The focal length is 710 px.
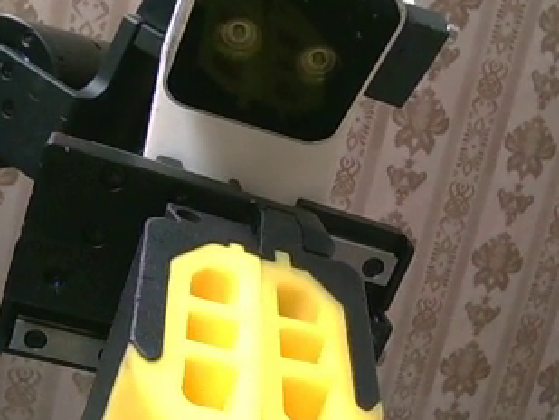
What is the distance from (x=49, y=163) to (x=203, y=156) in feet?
0.12

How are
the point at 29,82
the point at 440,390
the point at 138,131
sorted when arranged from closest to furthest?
the point at 29,82, the point at 138,131, the point at 440,390

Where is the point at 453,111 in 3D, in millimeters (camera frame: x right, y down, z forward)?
(185, -105, 764)

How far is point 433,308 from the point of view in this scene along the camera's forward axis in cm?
81.1

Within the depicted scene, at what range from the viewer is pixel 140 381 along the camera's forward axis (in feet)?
0.38

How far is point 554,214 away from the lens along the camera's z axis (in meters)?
0.83

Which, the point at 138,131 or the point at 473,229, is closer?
the point at 138,131

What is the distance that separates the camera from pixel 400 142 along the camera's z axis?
2.475 feet

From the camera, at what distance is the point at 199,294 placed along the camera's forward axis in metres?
0.14

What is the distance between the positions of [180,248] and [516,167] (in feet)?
2.35

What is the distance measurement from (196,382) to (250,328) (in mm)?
16

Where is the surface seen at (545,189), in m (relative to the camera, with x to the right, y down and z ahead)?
(0.305, -0.024, 0.818)

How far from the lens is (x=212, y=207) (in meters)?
0.17

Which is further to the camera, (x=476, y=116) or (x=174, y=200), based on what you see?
(x=476, y=116)

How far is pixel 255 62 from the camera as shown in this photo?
15.7 centimetres

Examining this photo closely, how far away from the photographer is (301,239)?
16.5 centimetres

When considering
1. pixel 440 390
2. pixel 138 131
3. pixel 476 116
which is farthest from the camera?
pixel 440 390

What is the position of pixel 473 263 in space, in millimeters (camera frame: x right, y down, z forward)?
(220, 61, 813)

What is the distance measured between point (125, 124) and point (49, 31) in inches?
1.80

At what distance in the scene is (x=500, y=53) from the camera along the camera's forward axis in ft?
2.51

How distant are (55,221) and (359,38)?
0.08 metres
